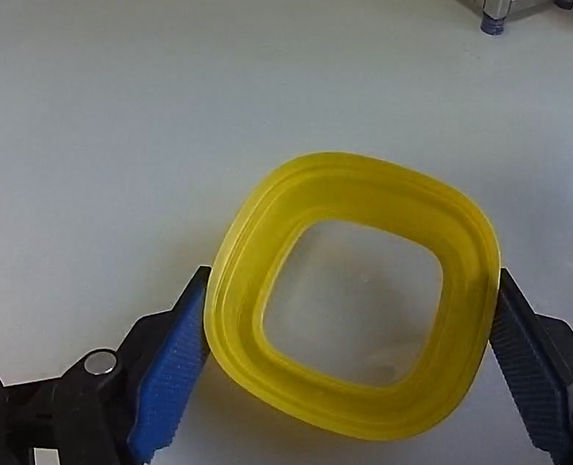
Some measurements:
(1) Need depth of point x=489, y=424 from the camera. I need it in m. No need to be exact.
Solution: about 0.11 meters
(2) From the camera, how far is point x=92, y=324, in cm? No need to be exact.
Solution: about 14 centimeters
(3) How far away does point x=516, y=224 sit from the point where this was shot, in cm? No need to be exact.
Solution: about 15 centimeters
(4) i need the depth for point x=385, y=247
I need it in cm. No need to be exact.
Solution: about 15 centimeters
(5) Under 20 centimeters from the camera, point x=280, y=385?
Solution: yes
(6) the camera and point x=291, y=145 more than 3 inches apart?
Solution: yes
